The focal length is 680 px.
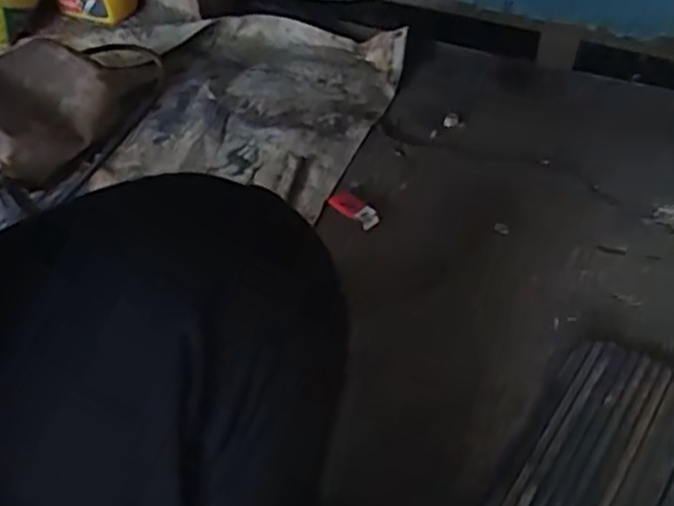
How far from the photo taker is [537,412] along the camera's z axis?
685 millimetres

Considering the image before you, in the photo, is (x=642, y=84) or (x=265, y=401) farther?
(x=642, y=84)

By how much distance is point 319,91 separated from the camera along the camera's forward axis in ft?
4.102

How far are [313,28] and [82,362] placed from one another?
1.243m

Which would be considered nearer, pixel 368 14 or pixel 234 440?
pixel 234 440

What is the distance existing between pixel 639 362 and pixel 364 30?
0.858 m

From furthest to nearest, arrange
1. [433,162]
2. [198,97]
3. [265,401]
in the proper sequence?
[198,97]
[433,162]
[265,401]

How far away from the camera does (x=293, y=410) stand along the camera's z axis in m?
0.289

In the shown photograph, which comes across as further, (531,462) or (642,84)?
(642,84)

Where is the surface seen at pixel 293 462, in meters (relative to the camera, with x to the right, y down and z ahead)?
(-0.019, 0.094, 0.304)

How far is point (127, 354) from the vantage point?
0.962ft

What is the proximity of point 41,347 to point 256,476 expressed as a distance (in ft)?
0.370

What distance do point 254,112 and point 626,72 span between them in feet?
2.055

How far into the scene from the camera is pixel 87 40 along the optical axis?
1.471m

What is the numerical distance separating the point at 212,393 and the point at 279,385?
0.033 metres

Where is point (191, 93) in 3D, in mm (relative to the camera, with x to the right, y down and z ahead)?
(-271, -298, 1268)

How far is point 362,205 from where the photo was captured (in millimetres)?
937

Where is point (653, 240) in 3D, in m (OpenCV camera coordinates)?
(0.414, -0.017, 0.888)

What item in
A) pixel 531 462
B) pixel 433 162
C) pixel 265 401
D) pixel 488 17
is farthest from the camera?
pixel 488 17

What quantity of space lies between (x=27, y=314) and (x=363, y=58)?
1.113 meters

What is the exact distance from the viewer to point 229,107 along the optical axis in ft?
4.055

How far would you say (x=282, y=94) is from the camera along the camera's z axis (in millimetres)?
1278

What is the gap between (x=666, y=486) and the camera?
0.629 meters
